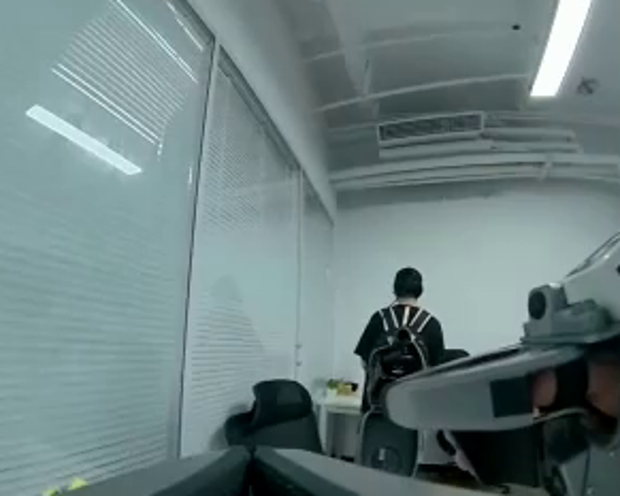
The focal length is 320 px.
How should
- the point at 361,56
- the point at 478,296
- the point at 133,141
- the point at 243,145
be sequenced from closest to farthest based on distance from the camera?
the point at 133,141 → the point at 243,145 → the point at 361,56 → the point at 478,296

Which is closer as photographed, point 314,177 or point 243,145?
point 243,145

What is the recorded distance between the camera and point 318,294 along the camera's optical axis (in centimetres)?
238.2

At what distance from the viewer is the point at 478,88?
2.694 m

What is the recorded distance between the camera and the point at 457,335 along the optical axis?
107.85 inches

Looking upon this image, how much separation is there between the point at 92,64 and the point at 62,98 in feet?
0.458

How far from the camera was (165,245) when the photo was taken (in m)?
0.803

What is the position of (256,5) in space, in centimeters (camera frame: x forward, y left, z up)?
(165.5, 24.5, 141.5)

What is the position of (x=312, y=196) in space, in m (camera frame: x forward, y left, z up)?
(2.434, -0.020, 0.383)

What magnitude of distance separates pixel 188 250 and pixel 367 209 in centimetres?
260.0

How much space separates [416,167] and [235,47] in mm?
1952

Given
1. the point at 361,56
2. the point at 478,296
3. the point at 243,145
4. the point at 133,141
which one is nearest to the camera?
the point at 133,141

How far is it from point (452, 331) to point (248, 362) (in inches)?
86.42

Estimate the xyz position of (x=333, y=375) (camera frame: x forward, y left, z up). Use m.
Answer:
(2.778, -0.239, -1.146)

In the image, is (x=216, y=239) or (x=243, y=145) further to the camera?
(x=243, y=145)

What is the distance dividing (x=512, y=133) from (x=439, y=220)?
102.3 cm

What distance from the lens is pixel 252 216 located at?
4.472 ft

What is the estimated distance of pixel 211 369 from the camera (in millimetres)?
948

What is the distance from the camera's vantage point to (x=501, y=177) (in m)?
2.844

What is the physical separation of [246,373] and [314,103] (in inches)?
90.65

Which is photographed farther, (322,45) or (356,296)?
(356,296)

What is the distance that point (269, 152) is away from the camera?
1.651 m

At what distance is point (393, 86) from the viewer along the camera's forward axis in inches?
108.53
